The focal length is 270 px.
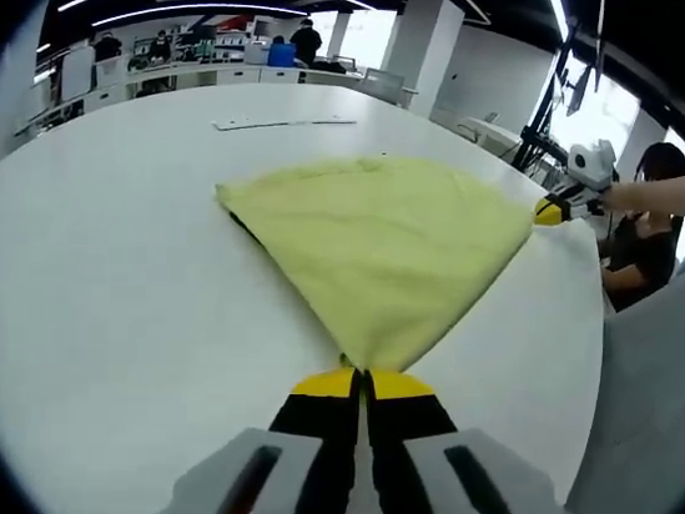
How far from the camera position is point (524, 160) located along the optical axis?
2.691 feet

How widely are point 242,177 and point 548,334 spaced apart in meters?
0.33

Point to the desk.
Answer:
(97, 327)

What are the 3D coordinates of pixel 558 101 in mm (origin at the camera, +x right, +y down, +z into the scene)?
(687, -510, 518)

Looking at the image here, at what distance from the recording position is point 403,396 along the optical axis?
87 mm

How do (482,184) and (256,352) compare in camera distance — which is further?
(482,184)

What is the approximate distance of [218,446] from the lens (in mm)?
86

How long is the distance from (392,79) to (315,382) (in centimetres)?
313.6

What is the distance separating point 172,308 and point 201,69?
8.165ft

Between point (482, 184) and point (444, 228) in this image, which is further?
point (482, 184)

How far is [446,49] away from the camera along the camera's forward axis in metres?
3.16

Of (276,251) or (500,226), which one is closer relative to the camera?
(276,251)

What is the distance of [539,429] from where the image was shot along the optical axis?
0.11 m

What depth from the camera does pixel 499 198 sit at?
360 mm

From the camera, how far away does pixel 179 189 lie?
0.721 ft

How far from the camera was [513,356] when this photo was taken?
5.96 inches

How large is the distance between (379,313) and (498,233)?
0.21 metres

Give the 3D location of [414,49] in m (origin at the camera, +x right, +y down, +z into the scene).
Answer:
(1.110, -3.392, 3.176)
